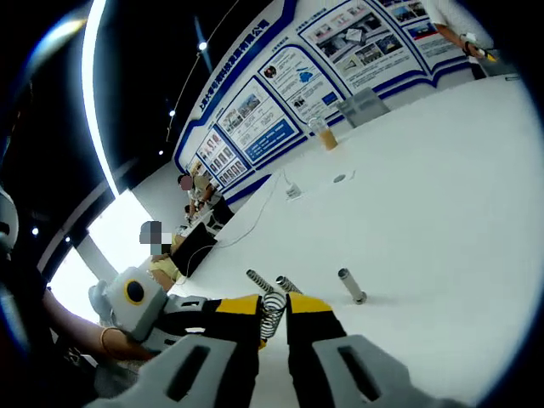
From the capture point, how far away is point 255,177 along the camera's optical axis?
10.884 ft

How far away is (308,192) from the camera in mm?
554

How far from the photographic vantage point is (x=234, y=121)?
8.585ft

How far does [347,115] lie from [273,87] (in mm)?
1133

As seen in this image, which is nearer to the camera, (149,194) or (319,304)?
(319,304)

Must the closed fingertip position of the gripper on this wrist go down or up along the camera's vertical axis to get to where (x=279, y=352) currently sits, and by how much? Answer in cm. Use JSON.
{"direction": "down", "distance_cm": 11.9}

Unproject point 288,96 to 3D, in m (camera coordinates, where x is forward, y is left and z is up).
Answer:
(1.946, -0.170, 1.447)

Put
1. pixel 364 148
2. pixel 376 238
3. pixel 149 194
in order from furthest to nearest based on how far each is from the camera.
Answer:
pixel 149 194 → pixel 364 148 → pixel 376 238

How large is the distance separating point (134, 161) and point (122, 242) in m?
2.021

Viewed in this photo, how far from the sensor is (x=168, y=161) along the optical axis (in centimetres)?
439.5

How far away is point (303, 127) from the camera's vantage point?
2183 millimetres

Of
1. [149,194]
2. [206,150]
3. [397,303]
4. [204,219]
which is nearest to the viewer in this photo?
[397,303]

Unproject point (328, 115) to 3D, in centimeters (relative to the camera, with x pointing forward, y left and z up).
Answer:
(189.3, -64.9, 115.7)

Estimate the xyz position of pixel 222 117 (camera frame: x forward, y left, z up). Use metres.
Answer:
(2.656, 0.897, 1.569)

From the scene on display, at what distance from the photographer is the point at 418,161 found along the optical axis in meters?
0.279

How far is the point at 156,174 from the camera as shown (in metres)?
4.096

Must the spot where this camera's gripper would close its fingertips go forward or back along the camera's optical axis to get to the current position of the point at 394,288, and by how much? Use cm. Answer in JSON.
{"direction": "forward", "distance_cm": 2.7}

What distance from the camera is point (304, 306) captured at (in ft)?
0.282

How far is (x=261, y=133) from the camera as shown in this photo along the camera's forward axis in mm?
2551

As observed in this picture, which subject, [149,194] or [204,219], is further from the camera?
[149,194]

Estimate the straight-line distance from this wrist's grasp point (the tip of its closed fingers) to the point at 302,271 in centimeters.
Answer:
17.1

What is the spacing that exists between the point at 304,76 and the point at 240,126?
4.388ft

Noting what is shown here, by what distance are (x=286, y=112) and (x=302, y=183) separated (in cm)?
187.8

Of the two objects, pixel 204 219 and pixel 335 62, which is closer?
pixel 335 62

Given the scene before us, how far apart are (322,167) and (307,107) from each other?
1.701m

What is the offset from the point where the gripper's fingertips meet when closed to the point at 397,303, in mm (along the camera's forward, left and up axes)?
(11, -124, -37)

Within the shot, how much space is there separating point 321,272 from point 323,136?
0.706 m
